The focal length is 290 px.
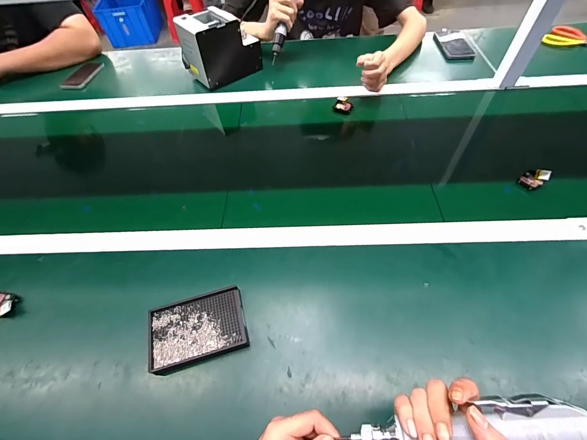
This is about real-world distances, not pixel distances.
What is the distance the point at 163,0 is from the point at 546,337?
2.846 meters

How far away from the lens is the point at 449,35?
91.1cm

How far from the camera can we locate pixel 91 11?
6.926 feet

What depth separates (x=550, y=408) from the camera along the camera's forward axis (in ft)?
0.787

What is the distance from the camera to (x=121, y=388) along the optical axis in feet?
1.308

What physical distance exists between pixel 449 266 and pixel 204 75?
728mm

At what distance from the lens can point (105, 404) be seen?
0.392 m

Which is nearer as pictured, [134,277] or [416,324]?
[416,324]

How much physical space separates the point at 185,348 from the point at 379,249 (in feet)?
1.104

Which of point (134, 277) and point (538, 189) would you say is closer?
point (134, 277)

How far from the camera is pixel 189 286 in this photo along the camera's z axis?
0.478 metres

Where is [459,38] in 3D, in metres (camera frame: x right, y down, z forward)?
(0.507, -0.557, 0.895)

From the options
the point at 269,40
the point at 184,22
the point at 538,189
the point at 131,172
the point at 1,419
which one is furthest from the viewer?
the point at 131,172

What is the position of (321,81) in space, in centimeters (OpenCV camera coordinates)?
(8.2, -40.2, 84.5)

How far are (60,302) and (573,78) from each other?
1227 millimetres

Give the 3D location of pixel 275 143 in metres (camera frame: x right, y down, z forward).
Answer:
(-0.063, -0.272, 1.041)

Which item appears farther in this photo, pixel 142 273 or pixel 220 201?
pixel 220 201

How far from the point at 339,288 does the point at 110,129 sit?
116.3 centimetres

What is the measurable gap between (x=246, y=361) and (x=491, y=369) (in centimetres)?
33.3

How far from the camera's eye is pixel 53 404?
39.5 cm

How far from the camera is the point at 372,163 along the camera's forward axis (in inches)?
28.86

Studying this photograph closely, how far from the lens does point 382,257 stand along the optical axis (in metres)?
0.491

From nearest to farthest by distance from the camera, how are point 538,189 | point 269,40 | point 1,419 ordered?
point 1,419
point 538,189
point 269,40
